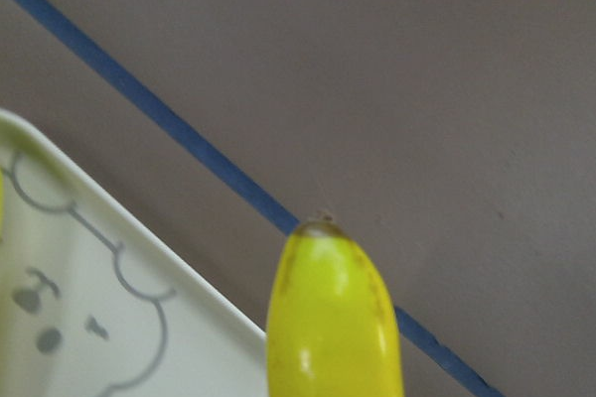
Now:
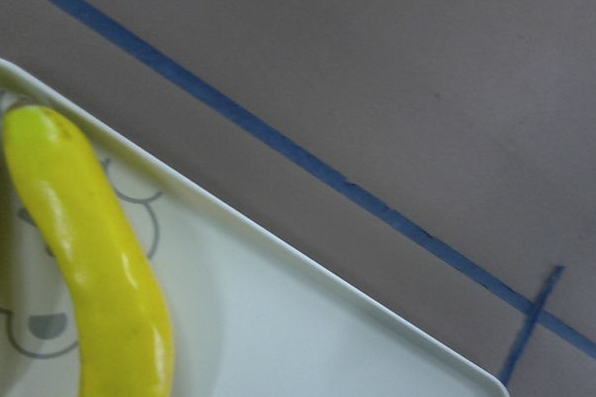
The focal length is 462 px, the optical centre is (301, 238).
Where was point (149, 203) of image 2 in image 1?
[161, 304]
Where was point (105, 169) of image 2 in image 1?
[117, 255]
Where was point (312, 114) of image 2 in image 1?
[359, 223]
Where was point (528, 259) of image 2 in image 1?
out of view
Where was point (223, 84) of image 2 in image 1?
[264, 179]
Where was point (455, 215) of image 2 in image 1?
[514, 360]
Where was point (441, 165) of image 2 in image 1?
[503, 298]
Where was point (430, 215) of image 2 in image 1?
[484, 356]
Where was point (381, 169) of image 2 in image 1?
[432, 294]
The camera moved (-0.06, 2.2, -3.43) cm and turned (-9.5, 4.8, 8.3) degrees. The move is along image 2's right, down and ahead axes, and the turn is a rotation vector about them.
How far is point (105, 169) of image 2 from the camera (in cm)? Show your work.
Match in image 1: (117, 255)
Lens distortion: small
Corrected for the turn = (117, 255) rotated by (9.5, -4.8, -8.3) degrees = (69, 208)
Parallax in y = 208 - 169 = 39 px
Pixels from centre = 208 - 238 = -30 px
Depth = (focal length · move down - pixels from centre · move ahead) / parallax = (462 · 2.2 - (-30) · (-3.43)) / 39 = (1016.4 - 102.9) / 39 = 913.5 / 39 = 23.4 cm
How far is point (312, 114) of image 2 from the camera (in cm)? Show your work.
Match in image 1: (359, 223)
Lens distortion: small
Corrected for the turn = (359, 223) rotated by (9.5, -4.8, -8.3) degrees = (312, 140)
Parallax in y = 140 - 114 = 26 px
Pixels from centre = 140 - 238 = -98 px
Depth = (focal length · move down - pixels from centre · move ahead) / parallax = (462 · 2.2 - (-98) · (-3.43)) / 26 = (1016.4 - 336.14) / 26 = 680.26 / 26 = 26.2 cm
